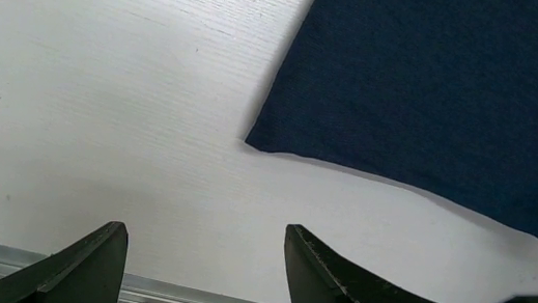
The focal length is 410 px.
Forward distance along the tool axis, fingertips to the trousers at pixel (413, 70)? I need it in centimetres. Number only. Answer: 20.7
Is the trousers at pixel (413, 70) sitting left or right of the fingertips? Answer: right
